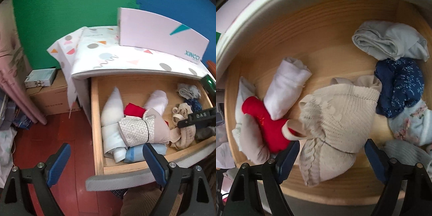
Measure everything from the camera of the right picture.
Find how much deeper the surface at x=364, y=195 is than the surface at x=398, y=163 in this image.
I'd say 1.0 inches.

Okay, the surface at x=308, y=188 versus the surface at x=328, y=24: which one's closer to the camera?
Pretty sure it's the surface at x=308, y=188.

Give me the range from the camera to the surface at x=291, y=145.
The surface at x=291, y=145 sits about 3.5 inches away.

Tell me how far into the scene the surface at x=388, y=34 sits, measured from the camera.
Looks like 3.5 inches.

I'd like to know the distance between the surface at x=291, y=145 and the surface at x=364, y=195.
About 4.2 inches.

Depth estimate for the surface at x=271, y=190, please.
It's roughly 1.6 inches from the lens.

